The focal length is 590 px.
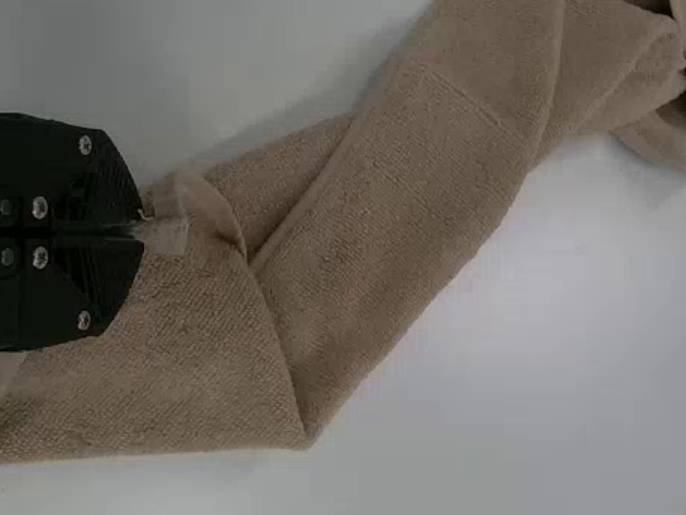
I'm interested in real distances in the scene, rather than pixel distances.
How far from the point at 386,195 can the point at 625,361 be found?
0.866 ft

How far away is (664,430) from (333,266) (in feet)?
1.177

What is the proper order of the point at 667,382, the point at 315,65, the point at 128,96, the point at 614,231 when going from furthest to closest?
the point at 667,382, the point at 614,231, the point at 315,65, the point at 128,96

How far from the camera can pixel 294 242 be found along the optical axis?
288 mm

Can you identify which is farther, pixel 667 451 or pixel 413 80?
pixel 667 451

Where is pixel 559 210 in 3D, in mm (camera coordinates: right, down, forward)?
(141, -31, 384)

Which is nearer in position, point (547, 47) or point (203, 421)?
point (203, 421)

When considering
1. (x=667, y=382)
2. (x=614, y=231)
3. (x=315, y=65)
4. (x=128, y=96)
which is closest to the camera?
(x=128, y=96)

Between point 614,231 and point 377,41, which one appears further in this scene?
point 614,231

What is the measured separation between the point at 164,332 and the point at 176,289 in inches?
0.77

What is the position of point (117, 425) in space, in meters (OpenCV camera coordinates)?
(-0.099, 0.074, 0.262)

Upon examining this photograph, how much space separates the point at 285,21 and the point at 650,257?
1.061ft

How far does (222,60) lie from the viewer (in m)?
0.265

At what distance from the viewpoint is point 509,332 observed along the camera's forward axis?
1.262ft

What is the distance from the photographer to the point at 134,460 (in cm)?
28.3

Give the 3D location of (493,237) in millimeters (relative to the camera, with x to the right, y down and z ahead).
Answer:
(91, -12, 361)

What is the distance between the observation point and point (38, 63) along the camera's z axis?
23.2cm

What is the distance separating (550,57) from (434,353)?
0.593 feet

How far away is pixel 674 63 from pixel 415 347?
0.236 meters

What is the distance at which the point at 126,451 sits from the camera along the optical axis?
26.6 cm

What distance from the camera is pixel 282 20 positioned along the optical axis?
274 millimetres

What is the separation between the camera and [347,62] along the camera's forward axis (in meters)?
0.293

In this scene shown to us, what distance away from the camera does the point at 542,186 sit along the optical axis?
37.3 cm
